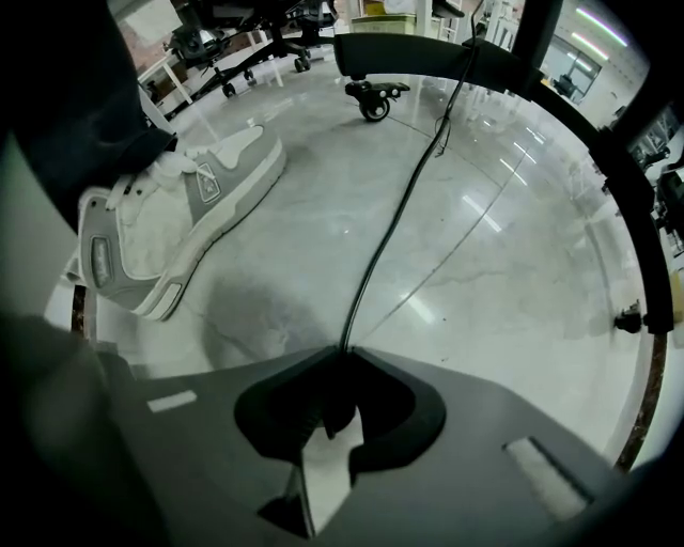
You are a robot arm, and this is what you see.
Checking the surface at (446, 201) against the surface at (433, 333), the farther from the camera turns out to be the surface at (446, 201).
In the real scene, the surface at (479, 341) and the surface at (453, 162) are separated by 18.0 centimeters, point to point.
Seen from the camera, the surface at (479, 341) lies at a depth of 9.4 centimeters.
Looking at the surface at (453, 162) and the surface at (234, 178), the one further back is the surface at (453, 162).
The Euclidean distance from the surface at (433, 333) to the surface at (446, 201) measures 11.5 centimeters.
